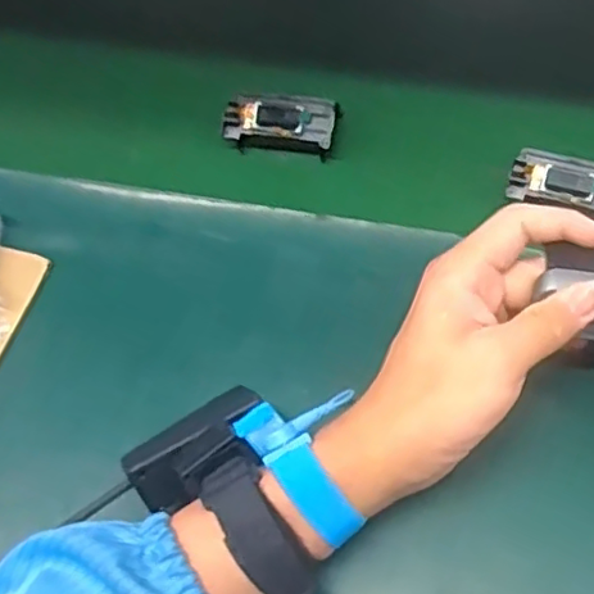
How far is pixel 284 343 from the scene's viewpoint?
43.0cm

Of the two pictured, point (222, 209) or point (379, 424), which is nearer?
point (379, 424)

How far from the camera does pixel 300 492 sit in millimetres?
328

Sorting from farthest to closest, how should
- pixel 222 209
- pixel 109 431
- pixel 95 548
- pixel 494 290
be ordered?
pixel 222 209, pixel 109 431, pixel 494 290, pixel 95 548

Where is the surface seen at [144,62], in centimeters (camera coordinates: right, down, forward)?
(-13.3, -21.1, 72.9)

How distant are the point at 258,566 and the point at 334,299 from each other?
168mm

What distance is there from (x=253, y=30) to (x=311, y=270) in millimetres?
388

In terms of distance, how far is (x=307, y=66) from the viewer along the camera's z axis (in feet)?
2.49

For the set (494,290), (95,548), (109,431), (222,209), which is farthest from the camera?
(222,209)

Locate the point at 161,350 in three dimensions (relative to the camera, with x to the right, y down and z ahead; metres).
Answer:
(-0.076, 0.033, 0.444)

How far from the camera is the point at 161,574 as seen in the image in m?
0.31

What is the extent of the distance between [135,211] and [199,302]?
0.07 m

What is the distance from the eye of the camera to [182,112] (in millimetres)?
746

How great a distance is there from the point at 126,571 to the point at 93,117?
0.50m

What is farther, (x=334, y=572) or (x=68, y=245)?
(x=68, y=245)

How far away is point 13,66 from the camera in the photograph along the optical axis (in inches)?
26.14

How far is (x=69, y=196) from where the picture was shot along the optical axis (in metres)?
0.49

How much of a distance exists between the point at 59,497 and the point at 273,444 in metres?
0.14

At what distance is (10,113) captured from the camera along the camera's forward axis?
2.194 ft

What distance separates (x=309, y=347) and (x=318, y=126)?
15.2cm

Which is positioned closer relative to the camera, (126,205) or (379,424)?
(379,424)

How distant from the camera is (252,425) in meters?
0.34

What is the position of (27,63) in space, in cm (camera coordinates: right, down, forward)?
(-21.3, -18.7, 67.0)
